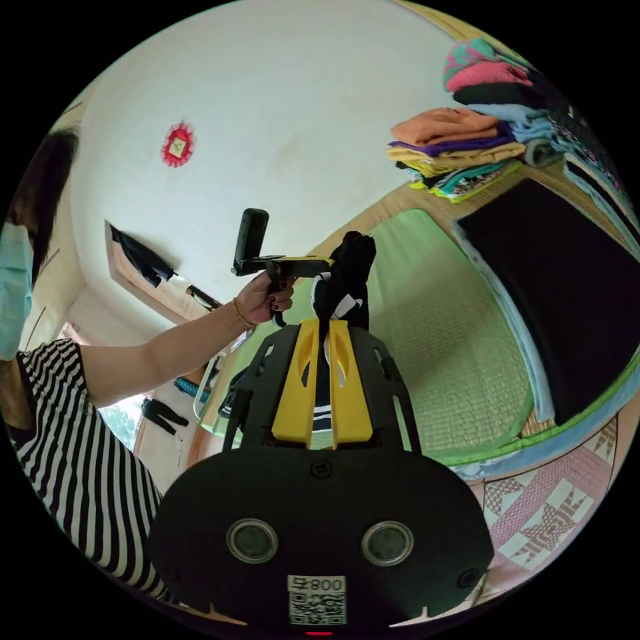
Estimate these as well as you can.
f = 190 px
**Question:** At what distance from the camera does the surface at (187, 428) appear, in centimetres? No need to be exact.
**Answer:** 231cm

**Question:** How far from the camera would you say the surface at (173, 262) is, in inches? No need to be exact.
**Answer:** 51in

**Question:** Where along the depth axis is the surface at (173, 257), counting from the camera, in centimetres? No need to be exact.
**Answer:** 124cm

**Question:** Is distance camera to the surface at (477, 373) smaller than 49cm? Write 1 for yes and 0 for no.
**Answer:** 1

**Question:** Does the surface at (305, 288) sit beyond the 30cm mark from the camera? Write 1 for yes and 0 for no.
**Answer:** 1

